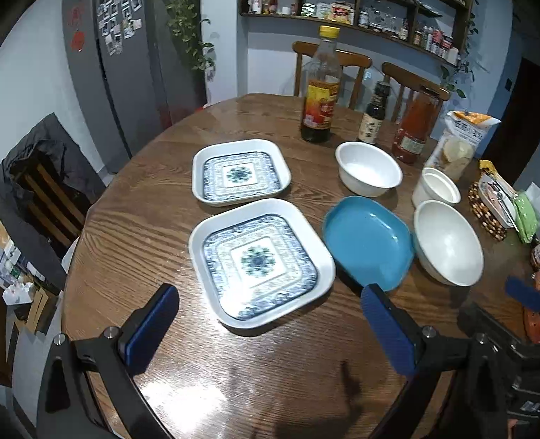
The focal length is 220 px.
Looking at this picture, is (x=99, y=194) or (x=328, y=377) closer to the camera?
(x=328, y=377)

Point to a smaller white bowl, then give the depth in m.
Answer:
(367,168), 0.366 m

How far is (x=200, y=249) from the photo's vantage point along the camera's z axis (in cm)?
26.0

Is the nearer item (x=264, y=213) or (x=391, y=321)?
(x=391, y=321)

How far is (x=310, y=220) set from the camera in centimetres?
30.3

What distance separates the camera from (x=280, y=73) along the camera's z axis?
3.974ft

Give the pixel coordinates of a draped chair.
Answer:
(41, 190)

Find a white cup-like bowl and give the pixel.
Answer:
[436,187]

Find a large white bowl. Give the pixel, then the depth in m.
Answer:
(449, 241), 0.261 m

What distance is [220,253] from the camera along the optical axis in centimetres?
26.0

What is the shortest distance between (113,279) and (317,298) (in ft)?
0.872

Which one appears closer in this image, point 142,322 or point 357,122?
point 142,322

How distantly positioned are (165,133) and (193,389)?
1.650 ft

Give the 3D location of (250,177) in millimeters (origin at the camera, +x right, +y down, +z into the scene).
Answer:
(-31, -68, 348)

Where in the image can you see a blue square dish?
[369, 241]

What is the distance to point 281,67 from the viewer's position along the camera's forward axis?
3.840 feet

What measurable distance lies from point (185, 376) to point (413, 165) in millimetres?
566

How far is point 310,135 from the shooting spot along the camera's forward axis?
1.358ft

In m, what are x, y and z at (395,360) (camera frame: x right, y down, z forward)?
(0.050, 0.057, 0.063)

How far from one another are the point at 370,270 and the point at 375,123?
11.84 inches

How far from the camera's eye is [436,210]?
0.264 m

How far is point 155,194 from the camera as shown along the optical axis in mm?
324
